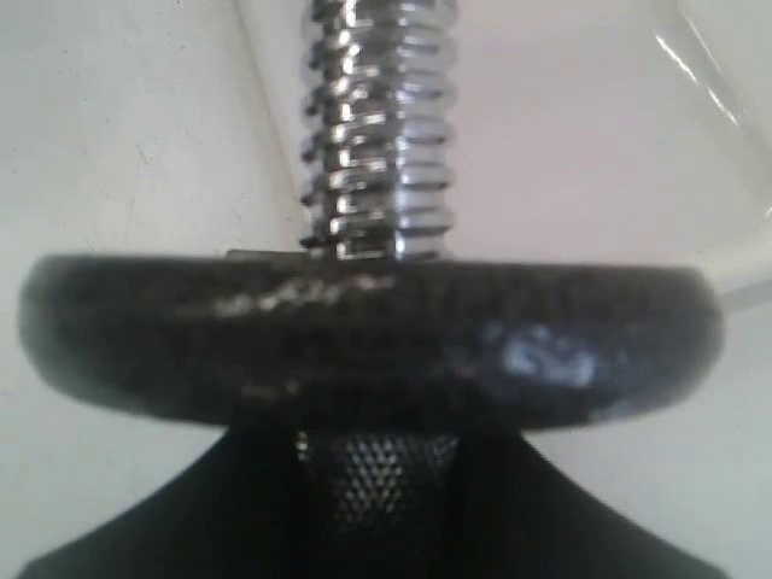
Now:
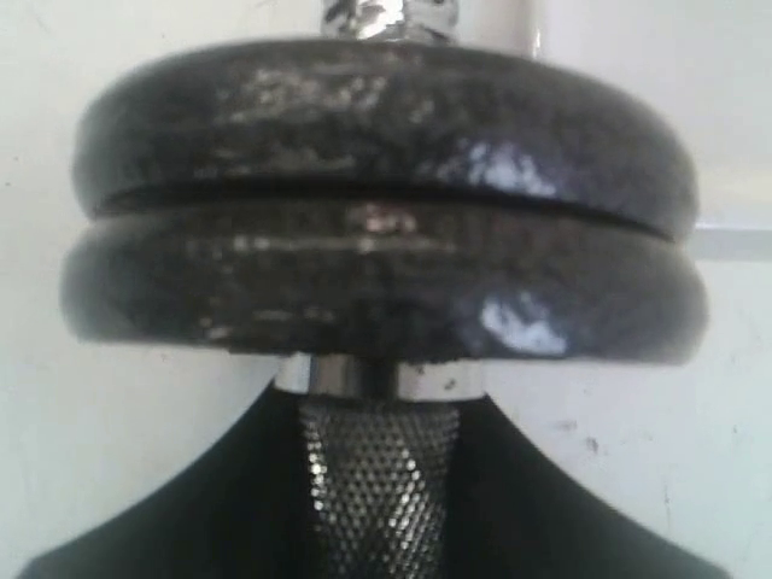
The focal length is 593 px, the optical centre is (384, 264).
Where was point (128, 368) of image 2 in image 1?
out of view
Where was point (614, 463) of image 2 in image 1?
out of view
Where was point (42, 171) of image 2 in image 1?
out of view
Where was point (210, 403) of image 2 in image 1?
out of view
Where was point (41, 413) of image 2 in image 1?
out of view
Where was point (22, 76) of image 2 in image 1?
out of view
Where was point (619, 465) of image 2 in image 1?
out of view
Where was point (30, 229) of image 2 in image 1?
out of view
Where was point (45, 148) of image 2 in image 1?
out of view
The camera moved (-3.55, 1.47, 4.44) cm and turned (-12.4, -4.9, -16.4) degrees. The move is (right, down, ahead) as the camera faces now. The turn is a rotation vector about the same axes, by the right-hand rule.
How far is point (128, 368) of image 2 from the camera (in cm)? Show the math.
In image 1: out of view, so can't triangulate
Depth by eye ≈ 13.6 cm
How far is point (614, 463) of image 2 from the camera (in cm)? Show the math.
In image 1: out of view, so can't triangulate
Depth by eye ≈ 14.8 cm
